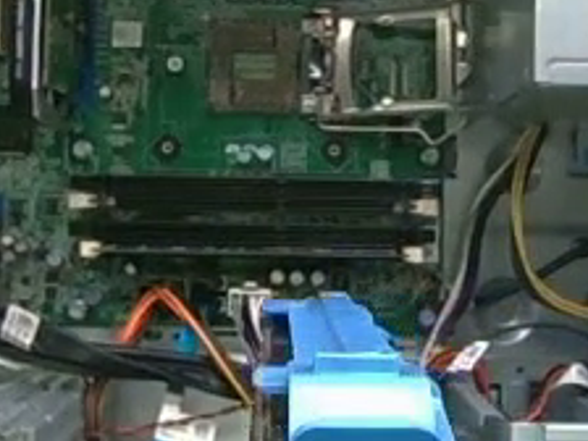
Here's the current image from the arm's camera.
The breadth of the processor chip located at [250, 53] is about 3.9 cm.
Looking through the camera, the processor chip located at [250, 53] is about 46.9 cm away.
